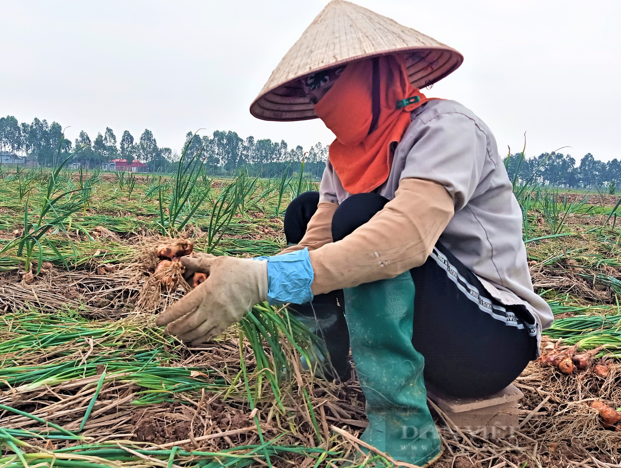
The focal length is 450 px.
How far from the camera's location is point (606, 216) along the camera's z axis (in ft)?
17.7

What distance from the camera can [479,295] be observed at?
1067 millimetres

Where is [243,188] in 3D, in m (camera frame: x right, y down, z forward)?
(-0.42, -0.28, 2.79)

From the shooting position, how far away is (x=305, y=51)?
1.14 m

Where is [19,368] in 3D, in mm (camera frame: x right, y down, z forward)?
(-793, 366, 1201)

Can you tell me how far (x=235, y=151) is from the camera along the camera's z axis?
40.0m

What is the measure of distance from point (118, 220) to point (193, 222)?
50 cm

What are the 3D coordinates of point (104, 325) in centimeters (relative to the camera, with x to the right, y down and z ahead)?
(-74, 33, 159)

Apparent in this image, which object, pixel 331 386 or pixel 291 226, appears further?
pixel 291 226

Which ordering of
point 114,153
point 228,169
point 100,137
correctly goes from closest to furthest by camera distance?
point 228,169, point 114,153, point 100,137

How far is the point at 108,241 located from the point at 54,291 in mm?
680

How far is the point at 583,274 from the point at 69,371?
106 inches

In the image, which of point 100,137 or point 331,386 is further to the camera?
point 100,137

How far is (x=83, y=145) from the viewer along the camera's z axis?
6.85 ft

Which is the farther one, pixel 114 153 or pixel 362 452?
pixel 114 153

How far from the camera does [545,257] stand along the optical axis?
9.54ft

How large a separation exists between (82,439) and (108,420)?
103mm

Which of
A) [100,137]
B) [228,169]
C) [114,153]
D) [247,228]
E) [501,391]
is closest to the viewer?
[501,391]

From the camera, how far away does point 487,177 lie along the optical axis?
1116 mm

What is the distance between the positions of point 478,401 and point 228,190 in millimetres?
1370

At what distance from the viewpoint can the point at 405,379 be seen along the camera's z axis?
1021mm

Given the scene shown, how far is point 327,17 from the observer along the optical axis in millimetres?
1241

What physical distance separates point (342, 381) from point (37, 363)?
0.91m
